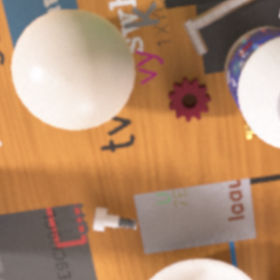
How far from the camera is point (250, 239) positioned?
339 mm

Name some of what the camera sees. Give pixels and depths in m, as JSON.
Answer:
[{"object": "hex key", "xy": [220, 13], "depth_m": 0.292}, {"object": "ball", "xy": [73, 69], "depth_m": 0.248}, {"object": "gear", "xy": [192, 107], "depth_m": 0.303}, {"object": "bolt", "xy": [110, 220], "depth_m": 0.330}]

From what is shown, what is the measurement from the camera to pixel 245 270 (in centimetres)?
34.6

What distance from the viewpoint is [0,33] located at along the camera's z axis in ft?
1.026

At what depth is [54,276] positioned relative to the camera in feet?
1.174
